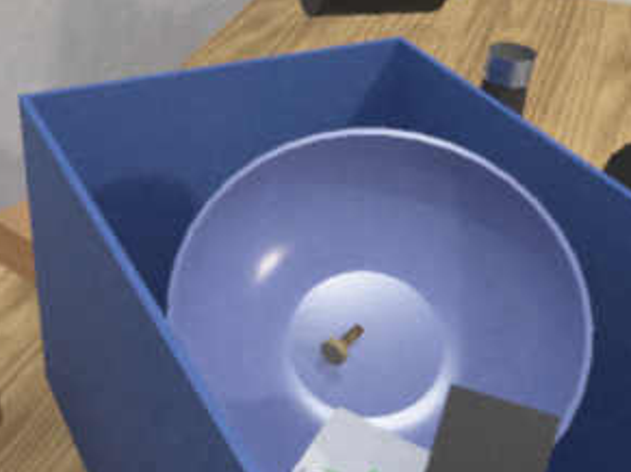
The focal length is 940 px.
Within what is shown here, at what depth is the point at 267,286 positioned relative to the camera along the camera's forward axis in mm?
496

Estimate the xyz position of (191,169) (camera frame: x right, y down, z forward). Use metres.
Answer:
(-0.081, -0.043, 0.611)

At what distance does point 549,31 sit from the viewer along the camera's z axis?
4.191 feet

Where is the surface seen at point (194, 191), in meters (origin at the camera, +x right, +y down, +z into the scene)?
(-0.081, -0.029, 0.621)

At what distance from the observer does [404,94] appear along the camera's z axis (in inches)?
25.42

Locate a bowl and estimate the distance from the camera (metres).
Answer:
(389, 271), 0.507 metres

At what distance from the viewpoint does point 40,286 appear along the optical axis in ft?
1.944

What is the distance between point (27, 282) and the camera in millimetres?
736

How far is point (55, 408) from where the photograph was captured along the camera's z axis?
626 millimetres

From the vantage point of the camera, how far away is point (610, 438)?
538mm

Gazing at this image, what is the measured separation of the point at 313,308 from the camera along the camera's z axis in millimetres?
496
